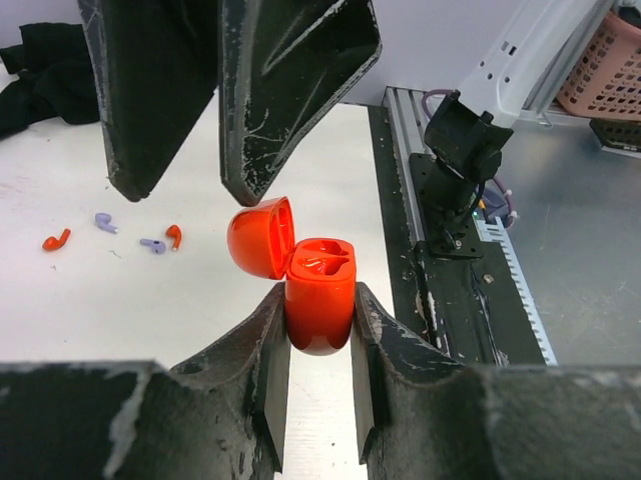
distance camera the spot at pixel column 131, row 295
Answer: Around 39.3 centimeters.
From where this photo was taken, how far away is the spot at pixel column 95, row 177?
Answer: Around 49.2 centimeters.
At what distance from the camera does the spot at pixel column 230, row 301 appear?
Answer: Around 40.6 centimeters.
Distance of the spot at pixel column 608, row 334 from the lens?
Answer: Around 43.9 centimeters.
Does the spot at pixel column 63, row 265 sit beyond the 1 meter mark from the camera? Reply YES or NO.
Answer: NO.
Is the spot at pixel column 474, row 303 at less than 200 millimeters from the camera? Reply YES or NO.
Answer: NO.
